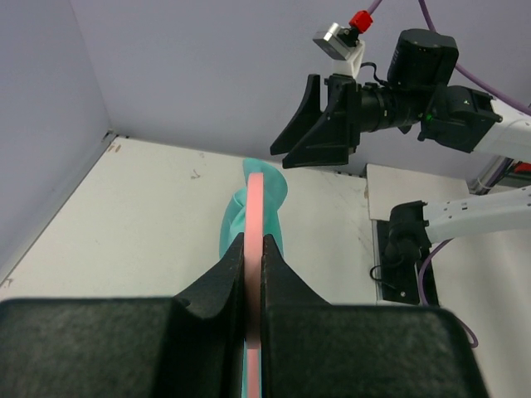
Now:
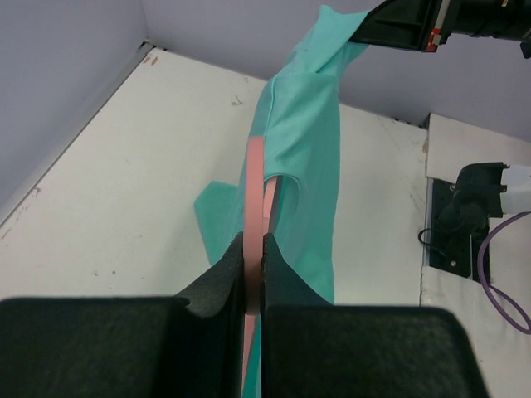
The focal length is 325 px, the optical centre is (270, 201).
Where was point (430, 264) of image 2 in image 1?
[383, 298]
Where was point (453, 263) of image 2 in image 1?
[403, 293]
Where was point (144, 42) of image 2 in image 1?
[108, 132]
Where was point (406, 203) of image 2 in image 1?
[356, 245]
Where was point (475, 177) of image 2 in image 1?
[403, 216]
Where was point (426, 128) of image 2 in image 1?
[365, 177]
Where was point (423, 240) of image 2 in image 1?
[374, 276]
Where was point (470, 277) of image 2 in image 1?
[420, 304]
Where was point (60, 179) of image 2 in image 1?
[31, 267]
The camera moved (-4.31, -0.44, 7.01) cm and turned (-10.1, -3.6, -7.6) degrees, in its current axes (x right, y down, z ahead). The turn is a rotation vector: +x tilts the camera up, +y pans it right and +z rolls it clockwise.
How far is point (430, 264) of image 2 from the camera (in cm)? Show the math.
Same point in image 1: (383, 298)
Lens distortion: small
With the camera's turn undone = (383, 298) rotated by (10.1, 3.6, 7.6) degrees = (391, 255)
Disparity in x = 391 - 430 = -39 px
Pixels from centre = 391 - 270 = 121 px
Depth = (focal length * move right - pixels from centre * move ahead) / disparity = (325 * (-4.31) - 121 * 7.01) / (-39) = (-1400.75 - 848.21) / (-39) = -2248.96 / (-39) = 57.7 cm
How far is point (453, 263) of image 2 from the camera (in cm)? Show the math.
Same point in image 1: (403, 293)
Lens distortion: small
With the camera's turn undone = (403, 293) rotated by (10.1, 3.6, 7.6) degrees = (412, 253)
Disparity in x = 412 - 453 = -41 px
Pixels from centre = 412 - 270 = 142 px
Depth = (focal length * move right - pixels from centre * move ahead) / disparity = (325 * (-4.31) - 142 * 7.01) / (-41) = (-1400.75 - 995.42) / (-41) = -2396.17 / (-41) = 58.4 cm
